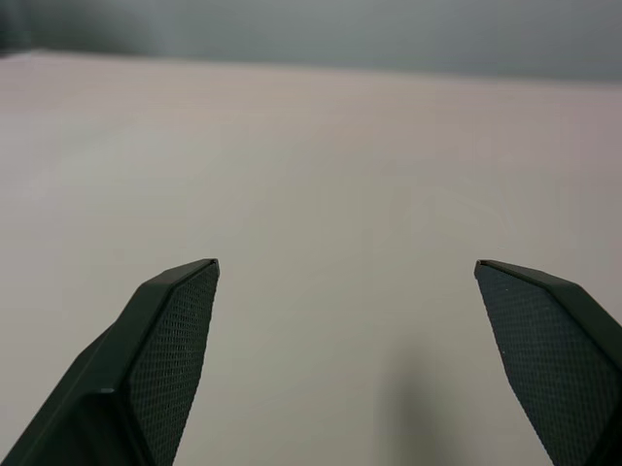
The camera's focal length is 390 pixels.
<question>Quick one: depth of the spot at [522, 340]?
A: 241 mm
B: 140 mm
C: 47 mm
D: 81 mm</question>
<answer>D</answer>
<question>Quick one: depth of the spot at [379, 382]?
A: 286 mm
B: 144 mm
C: 1127 mm
D: 568 mm</question>
<answer>B</answer>
<question>Quick one: depth of the spot at [177, 347]?
A: 73 mm
B: 131 mm</question>
<answer>A</answer>
